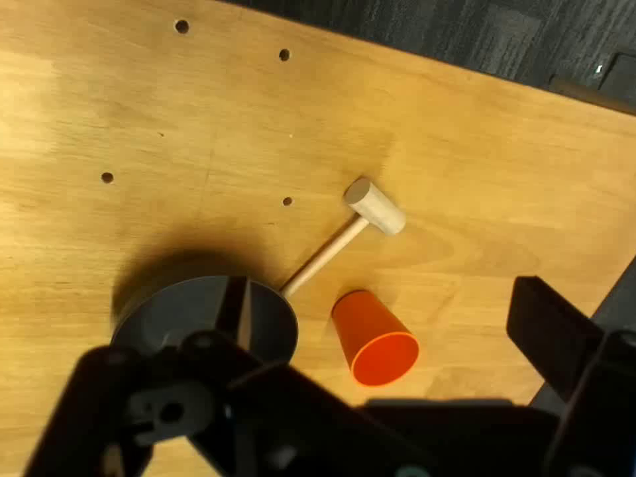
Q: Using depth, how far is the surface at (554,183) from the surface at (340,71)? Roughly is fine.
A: ~30 centimeters
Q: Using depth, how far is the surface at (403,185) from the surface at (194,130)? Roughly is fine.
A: ~21 centimeters
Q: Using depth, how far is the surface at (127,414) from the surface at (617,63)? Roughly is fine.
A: ~179 centimeters
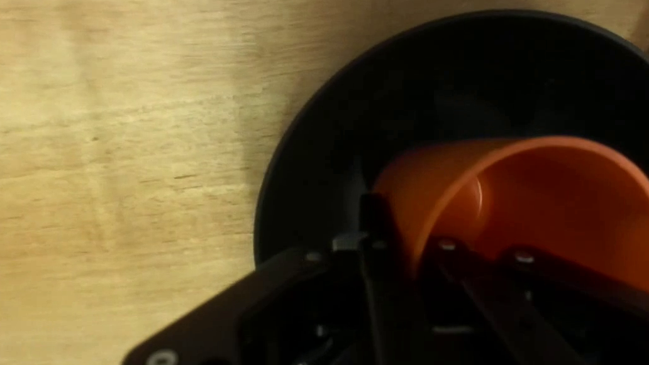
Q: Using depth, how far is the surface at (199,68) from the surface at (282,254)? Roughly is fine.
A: ~14 centimeters
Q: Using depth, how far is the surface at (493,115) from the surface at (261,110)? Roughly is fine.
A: ~11 centimeters
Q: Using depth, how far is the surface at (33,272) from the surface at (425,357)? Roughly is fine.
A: ~25 centimeters
